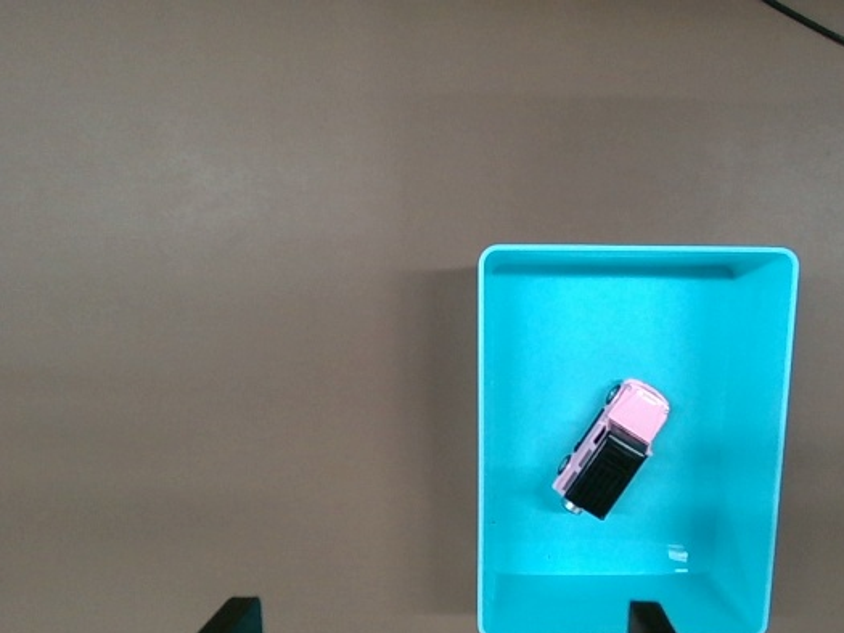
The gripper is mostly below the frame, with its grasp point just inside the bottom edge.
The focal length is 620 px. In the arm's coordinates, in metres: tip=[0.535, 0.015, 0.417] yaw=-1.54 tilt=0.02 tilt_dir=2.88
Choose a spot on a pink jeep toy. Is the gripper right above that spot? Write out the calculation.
Pink jeep toy: at (594, 474)
Spot straight below the gripper: (479, 390)
Gap right in the picture: about 0.100 m
Gap up in the picture: about -0.069 m
Picture right, in the arm's axes = (cos(yaw), sin(yaw)) = (cos(-1.54), sin(-1.54)) = (0.031, -1.000)
Picture up, in the arm's axes = (-sin(yaw), cos(yaw)) = (1.000, 0.031)
Move = gap right * picture right + gap up * picture up = 0.100 * (0.031, -1.000) + (-0.069) * (1.000, 0.031) = (-0.066, -0.102) m
New position = tip + move = (0.535, 0.015) + (-0.066, -0.102) = (0.469, -0.087) m
Length of the move = sqrt((-0.066)^2 + (-0.102)^2) = 0.121 m
Lined up (within 0.02 m)? 0.121 >= 0.02, so no
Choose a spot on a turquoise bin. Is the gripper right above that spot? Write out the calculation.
Turquoise bin: at (576, 320)
Spot straight below the gripper: (479, 390)
Gap right in the picture: about 0.090 m
Gap up in the picture: about 0.064 m
Picture right, in the arm's axes = (cos(yaw), sin(yaw)) = (cos(-1.54), sin(-1.54)) = (0.031, -1.000)
Picture up, in the arm's axes = (-sin(yaw), cos(yaw)) = (1.000, 0.031)
Move = gap right * picture right + gap up * picture up = 0.090 * (0.031, -1.000) + 0.064 * (1.000, 0.031) = (0.067, -0.088) m
New position = tip + move = (0.535, 0.015) + (0.067, -0.088) = (0.602, -0.073) m
Length of the move = sqrt(0.067^2 + (-0.088)^2) = 0.111 m
Lined up (within 0.02 m)? 0.111 >= 0.02, so no
